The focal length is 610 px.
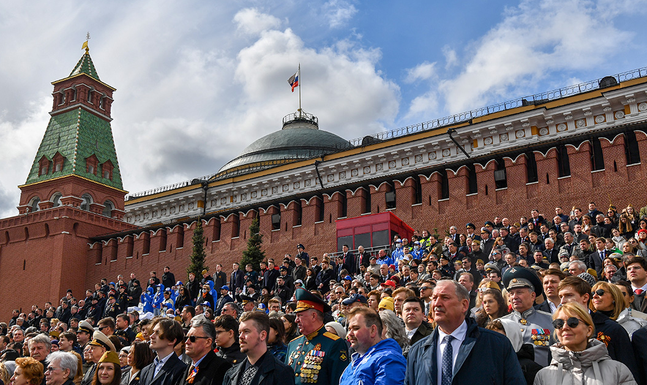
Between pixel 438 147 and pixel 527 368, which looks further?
pixel 438 147

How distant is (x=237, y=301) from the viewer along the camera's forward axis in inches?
560

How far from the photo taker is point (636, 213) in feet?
46.2

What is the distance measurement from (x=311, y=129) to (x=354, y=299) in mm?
37013

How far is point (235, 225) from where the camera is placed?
2655 cm

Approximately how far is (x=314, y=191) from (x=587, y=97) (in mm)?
11650

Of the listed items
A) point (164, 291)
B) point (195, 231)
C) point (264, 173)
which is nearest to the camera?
point (164, 291)

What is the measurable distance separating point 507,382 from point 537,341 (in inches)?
45.0

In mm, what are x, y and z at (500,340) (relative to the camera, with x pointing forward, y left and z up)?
(3857, -1119, -936)

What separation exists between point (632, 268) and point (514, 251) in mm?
6819

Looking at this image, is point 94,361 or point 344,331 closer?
point 344,331

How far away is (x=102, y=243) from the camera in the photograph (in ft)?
99.5

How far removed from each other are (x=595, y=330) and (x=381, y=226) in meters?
16.4

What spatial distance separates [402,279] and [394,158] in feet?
53.9

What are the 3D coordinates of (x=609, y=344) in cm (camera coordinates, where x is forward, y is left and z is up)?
(440, -206, -110)

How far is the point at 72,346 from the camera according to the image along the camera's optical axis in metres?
8.38

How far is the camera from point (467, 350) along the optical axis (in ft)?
12.5

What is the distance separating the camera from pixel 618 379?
12.6 ft

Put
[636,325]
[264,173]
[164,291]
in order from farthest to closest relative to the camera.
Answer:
[264,173] → [164,291] → [636,325]

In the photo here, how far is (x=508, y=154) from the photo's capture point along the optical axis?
2152 cm

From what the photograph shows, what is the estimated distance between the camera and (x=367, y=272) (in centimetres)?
1354

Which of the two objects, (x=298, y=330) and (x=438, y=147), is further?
(x=438, y=147)

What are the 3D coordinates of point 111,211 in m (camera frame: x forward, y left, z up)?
(33.73, 11.91, -1.05)
